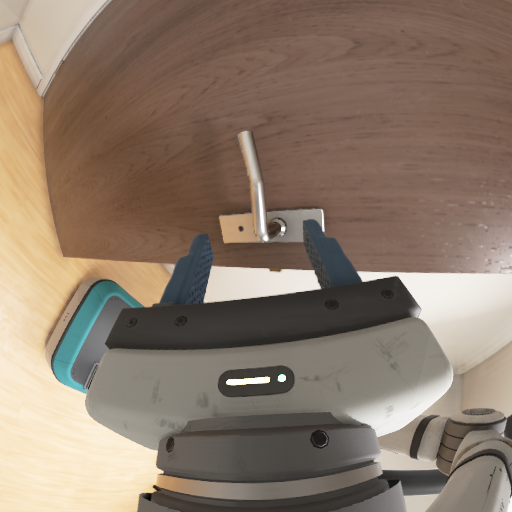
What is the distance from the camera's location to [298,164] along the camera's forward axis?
0.258m

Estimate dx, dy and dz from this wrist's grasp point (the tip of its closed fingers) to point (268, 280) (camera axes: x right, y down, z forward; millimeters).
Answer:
(61, 133, 954)

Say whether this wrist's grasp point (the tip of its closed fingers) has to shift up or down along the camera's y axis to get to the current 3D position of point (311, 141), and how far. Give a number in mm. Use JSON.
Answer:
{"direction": "up", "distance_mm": 122}

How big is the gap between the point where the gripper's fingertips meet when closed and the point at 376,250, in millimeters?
170

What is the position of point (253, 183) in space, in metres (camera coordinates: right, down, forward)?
(-0.003, -0.073, 0.223)

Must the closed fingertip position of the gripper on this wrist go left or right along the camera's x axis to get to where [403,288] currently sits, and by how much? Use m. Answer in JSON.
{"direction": "right", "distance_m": 0.052}

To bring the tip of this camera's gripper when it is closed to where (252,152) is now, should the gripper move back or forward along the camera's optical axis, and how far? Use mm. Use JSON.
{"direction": "forward", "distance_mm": 53}

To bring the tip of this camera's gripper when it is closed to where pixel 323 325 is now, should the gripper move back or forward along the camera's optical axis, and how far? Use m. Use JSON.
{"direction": "back", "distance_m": 0.100}

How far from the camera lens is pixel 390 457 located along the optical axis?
132.2 cm

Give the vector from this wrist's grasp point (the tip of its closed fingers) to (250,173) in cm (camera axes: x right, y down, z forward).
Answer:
(-0.6, -7.1, 5.8)

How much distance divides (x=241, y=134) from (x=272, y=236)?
11.8 cm

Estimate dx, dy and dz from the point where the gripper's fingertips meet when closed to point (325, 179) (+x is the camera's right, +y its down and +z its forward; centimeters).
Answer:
(8.1, -7.7, 8.7)

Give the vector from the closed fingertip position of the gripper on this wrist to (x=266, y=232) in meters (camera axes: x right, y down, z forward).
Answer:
(0.011, -0.012, 0.079)

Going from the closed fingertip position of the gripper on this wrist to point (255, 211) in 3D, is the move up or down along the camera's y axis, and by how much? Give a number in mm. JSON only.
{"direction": "up", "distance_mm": 33}

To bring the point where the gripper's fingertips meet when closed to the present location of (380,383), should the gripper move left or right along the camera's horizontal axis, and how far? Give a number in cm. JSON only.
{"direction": "right", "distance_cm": 2.9}

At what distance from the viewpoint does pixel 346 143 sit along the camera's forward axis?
0.225 metres

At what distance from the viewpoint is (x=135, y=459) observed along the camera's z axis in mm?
945

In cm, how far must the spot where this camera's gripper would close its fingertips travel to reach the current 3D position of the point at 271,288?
102.6
